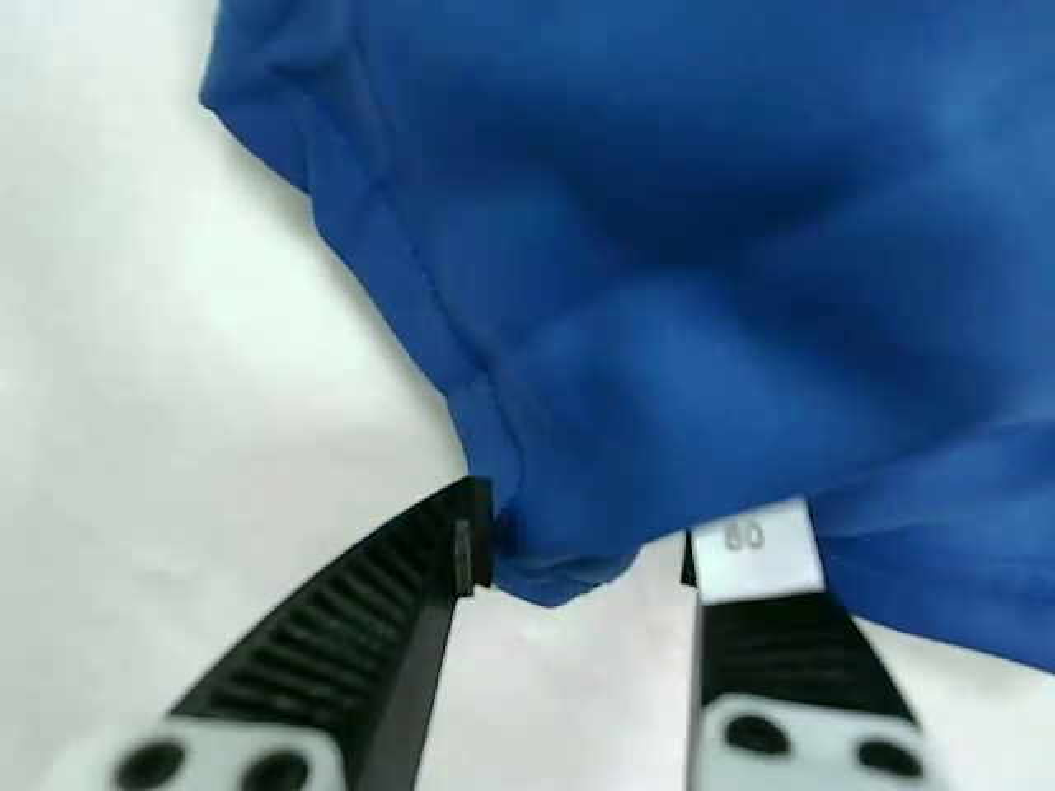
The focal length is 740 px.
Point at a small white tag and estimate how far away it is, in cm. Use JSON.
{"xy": [752, 552], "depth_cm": 9.9}
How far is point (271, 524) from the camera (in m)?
0.16
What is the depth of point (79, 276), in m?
0.15
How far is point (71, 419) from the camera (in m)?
0.16
